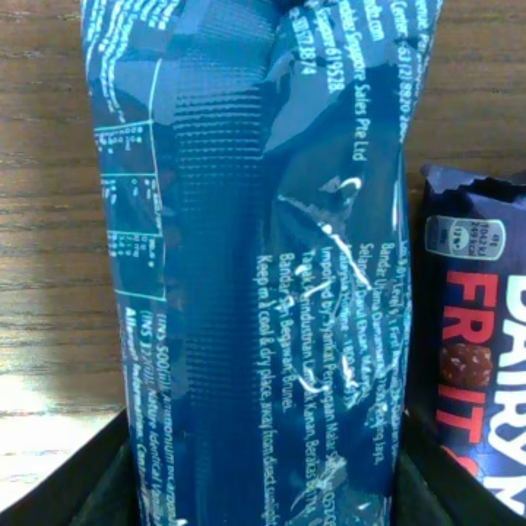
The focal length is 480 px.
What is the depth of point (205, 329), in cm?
6.1
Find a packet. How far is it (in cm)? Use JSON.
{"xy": [253, 94], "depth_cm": 5.6}
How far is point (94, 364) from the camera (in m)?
0.10
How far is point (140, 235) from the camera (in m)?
0.06
